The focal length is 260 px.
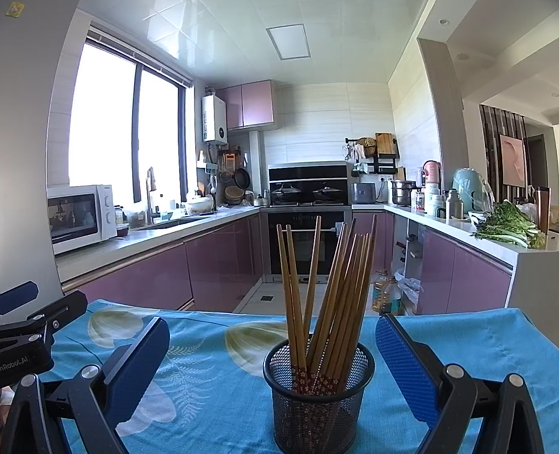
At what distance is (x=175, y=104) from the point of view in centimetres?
224.3

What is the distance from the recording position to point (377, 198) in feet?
8.839

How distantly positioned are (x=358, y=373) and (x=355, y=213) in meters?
2.281

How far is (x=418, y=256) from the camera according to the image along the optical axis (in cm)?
154.8

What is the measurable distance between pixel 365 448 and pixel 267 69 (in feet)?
9.494

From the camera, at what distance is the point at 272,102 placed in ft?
8.641

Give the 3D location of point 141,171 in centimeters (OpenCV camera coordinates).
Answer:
(-109.8, -46.4, 179.5)

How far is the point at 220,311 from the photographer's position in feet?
5.214

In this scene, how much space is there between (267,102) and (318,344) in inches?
113.33

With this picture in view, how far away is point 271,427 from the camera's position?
197 mm

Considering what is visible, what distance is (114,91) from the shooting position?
1394 mm

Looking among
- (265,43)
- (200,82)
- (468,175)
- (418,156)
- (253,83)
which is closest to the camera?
(468,175)

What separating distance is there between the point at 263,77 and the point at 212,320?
2838 millimetres

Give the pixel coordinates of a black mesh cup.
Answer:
(318,405)

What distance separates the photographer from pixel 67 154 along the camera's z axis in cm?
91.5

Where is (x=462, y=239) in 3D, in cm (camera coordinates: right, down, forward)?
(69.0, 2.9, 77.8)

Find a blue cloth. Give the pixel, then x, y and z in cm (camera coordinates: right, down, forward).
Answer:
(212, 438), at (-6.5, 20.6, 17.9)

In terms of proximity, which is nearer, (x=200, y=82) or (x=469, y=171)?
(x=469, y=171)
